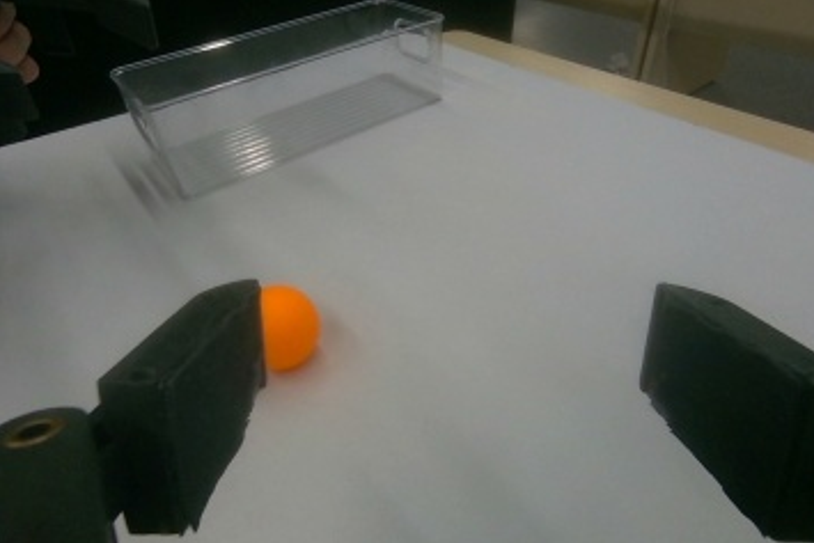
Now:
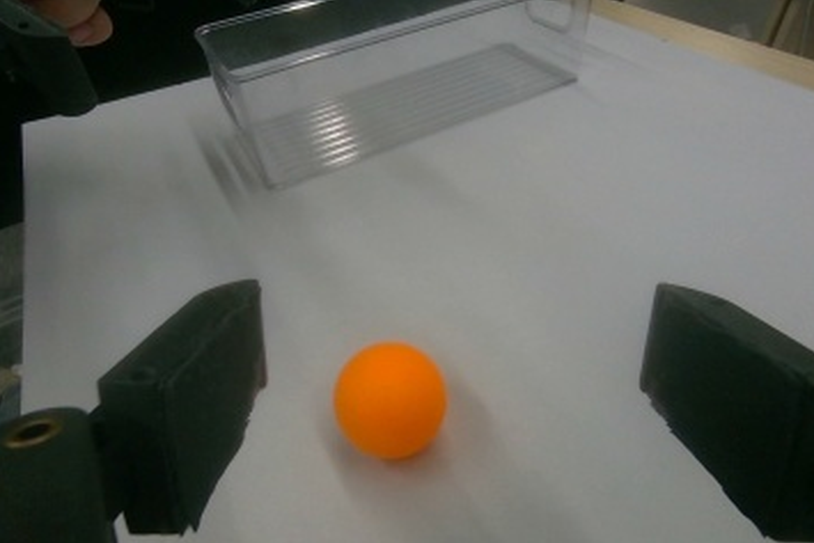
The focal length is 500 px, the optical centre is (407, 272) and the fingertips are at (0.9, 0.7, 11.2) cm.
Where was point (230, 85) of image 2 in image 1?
[144, 115]
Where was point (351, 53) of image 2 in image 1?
[246, 85]
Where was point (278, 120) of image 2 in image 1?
[189, 144]
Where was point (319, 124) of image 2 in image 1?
[226, 146]
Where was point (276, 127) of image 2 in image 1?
[187, 150]
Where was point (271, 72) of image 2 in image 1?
[178, 102]
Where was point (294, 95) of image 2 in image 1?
[202, 122]
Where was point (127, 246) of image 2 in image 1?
[59, 254]
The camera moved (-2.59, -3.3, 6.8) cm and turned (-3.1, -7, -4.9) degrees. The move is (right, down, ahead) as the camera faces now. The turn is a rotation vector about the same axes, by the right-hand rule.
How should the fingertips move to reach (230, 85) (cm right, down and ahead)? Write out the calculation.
Match in image 1: (144, 115)
Lens distortion: small, but the shift is too small to rely on once the turn is undone
Estimated depth: about 26.6 cm
Right of the camera = (x - centre x) * depth / focal length = (230 - 407) * 26.6 / 500 = -9.4 cm
Down from the camera = (y - centre y) * depth / focal length = (85 - 272) * 26.6 / 500 = -9.9 cm
Offset = (right, down, depth) - fingertips = (-9.4, -9.9, 26.6) - (0.9, 0.7, 11.2) = (-10.3, -10.6, 15.4) cm
If I closed now, would that point be between the fingertips? no
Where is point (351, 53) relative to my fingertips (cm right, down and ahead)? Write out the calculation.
Match in image 1: (246, 85)
Lens distortion: small, but the shift is too small to rely on once the turn is undone
Estimated depth: about 28.4 cm
Right of the camera = (x - centre x) * depth / focal length = (351 - 407) * 28.4 / 500 = -3.2 cm
Down from the camera = (y - centre y) * depth / focal length = (53 - 272) * 28.4 / 500 = -12.4 cm
Offset = (right, down, depth) - fingertips = (-3.2, -12.4, 28.4) - (0.9, 0.7, 11.2) = (-4.1, -13.1, 17.2) cm
If I closed now, would that point be between the fingertips? no
